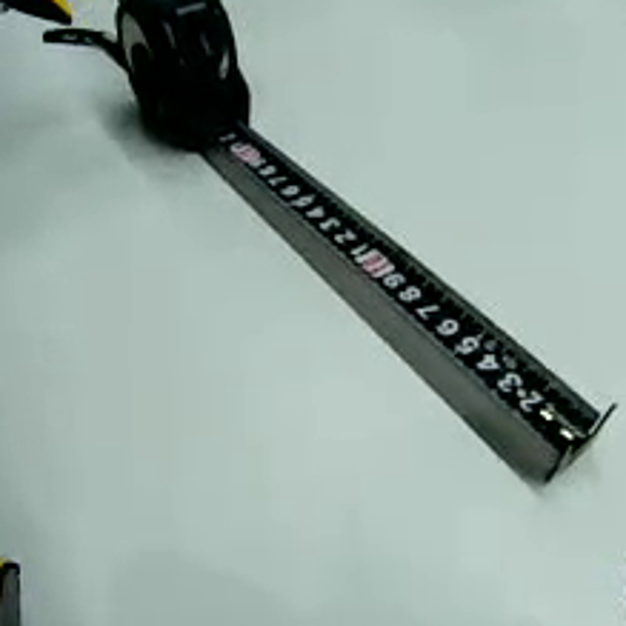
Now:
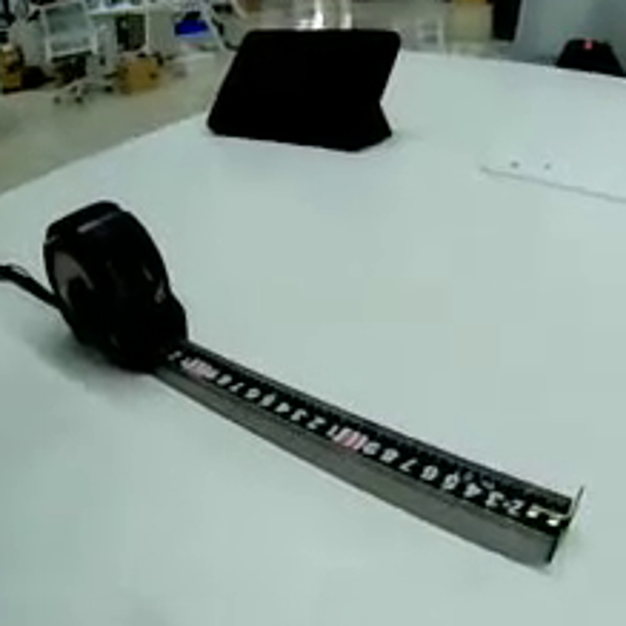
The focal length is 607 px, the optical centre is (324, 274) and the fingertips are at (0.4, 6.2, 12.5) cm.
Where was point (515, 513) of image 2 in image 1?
[528, 408]
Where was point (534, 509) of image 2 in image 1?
[551, 411]
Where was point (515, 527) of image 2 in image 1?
[522, 425]
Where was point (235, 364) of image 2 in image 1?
[283, 155]
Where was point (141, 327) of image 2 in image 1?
[196, 100]
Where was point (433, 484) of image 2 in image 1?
[447, 342]
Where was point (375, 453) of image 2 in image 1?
[396, 287]
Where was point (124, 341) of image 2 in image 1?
[171, 111]
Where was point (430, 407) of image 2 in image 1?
[482, 255]
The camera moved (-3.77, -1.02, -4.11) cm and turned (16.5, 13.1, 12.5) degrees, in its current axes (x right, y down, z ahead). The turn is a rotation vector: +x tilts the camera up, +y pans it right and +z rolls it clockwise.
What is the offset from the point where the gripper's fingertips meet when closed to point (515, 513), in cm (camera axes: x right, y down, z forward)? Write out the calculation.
In image 1: (528, 408)
Lens distortion: too large to triangulate
Depth by eye ~ 21.0 cm
Right of the camera ~ 7.3 cm
Down from the camera ~ 9.1 cm
From the fingertips = (right, down, depth) - fingertips = (7.3, 9.1, 21.0) - (0.4, 6.2, 12.5) = (6.9, 2.9, 8.5) cm
Between the fingers? no
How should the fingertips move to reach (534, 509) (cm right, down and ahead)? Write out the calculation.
In image 1: (551, 411)
Lens distortion: too large to triangulate
Depth by eye ~ 21.0 cm
Right of the camera ~ 8.0 cm
Down from the camera ~ 9.0 cm
From the fingertips = (right, down, depth) - fingertips = (8.0, 9.0, 21.0) - (0.4, 6.2, 12.5) = (7.6, 2.8, 8.5) cm
Between the fingers? no
